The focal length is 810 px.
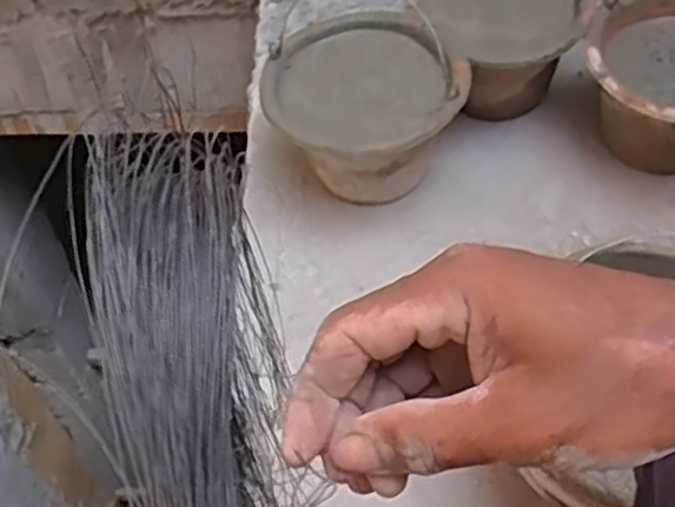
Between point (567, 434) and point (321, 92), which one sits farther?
point (321, 92)

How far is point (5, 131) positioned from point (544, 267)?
1.77m

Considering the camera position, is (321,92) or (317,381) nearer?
(317,381)

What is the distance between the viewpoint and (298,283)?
1027mm

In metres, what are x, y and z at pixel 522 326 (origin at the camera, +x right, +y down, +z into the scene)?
(0.055, 0.022, 0.238)

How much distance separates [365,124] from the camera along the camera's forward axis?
1004 millimetres

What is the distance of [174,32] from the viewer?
159.5cm

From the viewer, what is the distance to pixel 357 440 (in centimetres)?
25.9

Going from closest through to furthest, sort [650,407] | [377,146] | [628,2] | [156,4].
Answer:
[650,407]
[377,146]
[628,2]
[156,4]

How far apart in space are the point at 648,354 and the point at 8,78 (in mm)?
1689

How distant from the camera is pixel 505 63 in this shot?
3.353ft

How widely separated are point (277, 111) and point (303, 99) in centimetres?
4.1

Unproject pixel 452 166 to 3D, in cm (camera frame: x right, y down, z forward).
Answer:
(15.8, -11.8, 110.4)

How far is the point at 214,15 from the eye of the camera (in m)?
1.55

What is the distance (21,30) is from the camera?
1594 mm

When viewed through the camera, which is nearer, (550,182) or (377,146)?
(377,146)

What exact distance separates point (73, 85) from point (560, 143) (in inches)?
41.31

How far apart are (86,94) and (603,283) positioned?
5.372 ft

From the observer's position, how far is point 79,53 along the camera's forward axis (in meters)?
1.64

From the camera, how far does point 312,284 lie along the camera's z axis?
102.5cm

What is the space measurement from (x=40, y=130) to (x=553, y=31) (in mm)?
1195

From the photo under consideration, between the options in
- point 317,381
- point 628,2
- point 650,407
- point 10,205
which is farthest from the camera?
point 10,205

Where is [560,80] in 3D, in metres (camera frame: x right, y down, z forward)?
(0.322, -0.249, 1.162)
